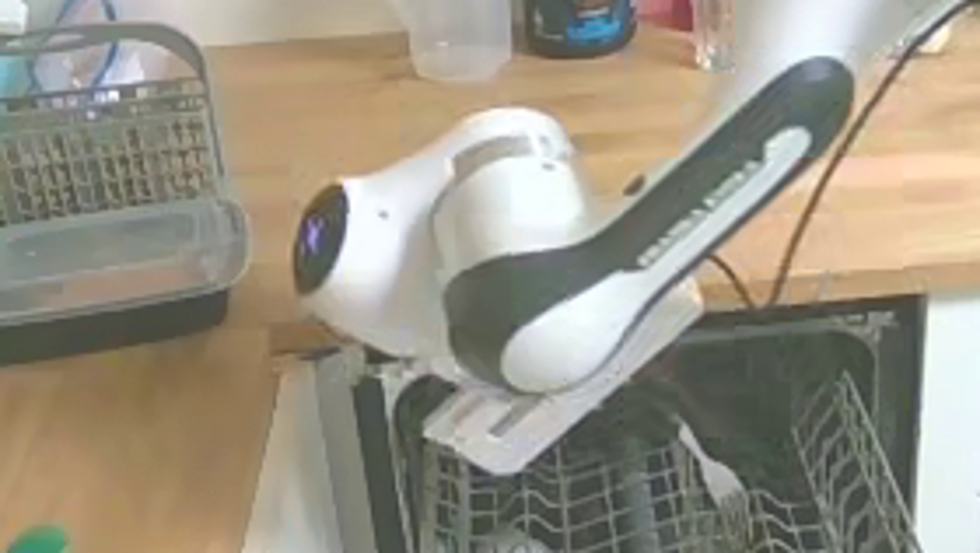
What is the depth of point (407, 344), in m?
0.837
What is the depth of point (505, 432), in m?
0.947
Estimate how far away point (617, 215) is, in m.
0.721
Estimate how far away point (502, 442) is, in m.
0.953
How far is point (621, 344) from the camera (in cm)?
74.5
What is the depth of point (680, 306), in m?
0.910
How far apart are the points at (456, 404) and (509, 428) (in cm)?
4.1
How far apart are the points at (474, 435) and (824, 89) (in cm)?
39.0
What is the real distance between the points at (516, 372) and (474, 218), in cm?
9.3
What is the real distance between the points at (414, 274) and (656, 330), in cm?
19.3
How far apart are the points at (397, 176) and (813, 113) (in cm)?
26.0
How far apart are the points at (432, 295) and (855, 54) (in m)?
0.291
